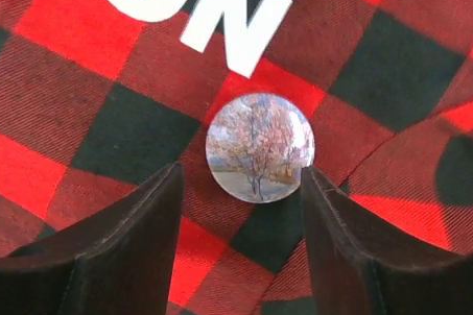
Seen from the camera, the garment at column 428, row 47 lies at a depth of 151 millimetres.
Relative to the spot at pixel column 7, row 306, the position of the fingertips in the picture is higher.
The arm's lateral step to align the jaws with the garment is 70 millimetres right.
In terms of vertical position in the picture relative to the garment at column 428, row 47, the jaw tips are further down.
